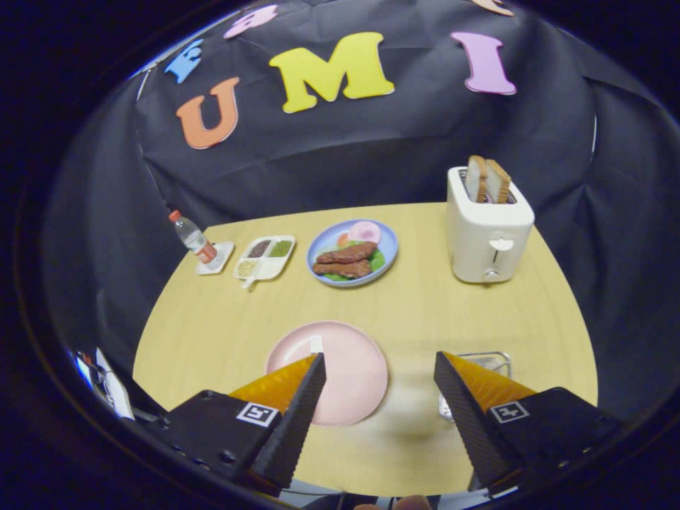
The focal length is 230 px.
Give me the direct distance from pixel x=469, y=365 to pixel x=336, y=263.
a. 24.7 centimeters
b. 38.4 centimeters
b

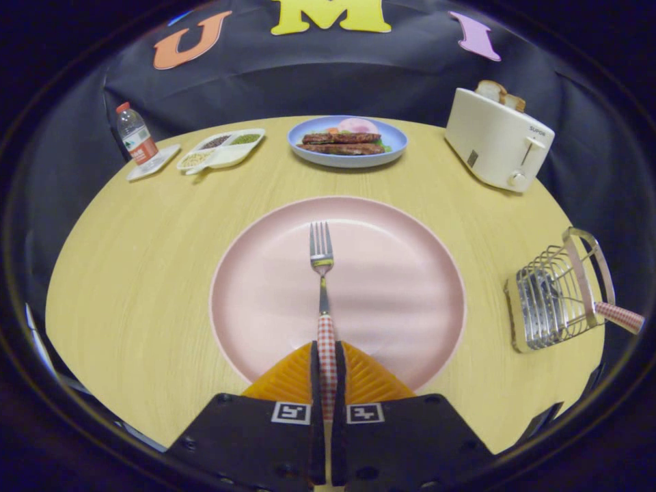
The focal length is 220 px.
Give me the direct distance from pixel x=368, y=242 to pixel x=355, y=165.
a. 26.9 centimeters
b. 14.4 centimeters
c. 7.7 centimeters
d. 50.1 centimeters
b

